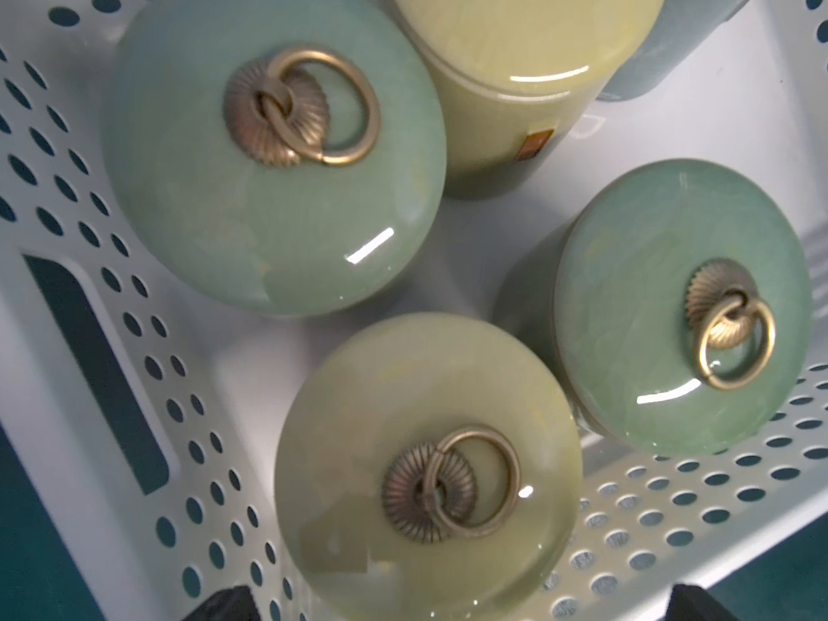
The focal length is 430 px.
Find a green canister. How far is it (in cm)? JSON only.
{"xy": [660, 299], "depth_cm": 10.8}
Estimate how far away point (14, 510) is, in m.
0.167
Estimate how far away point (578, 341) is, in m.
0.113
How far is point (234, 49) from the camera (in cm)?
9.6
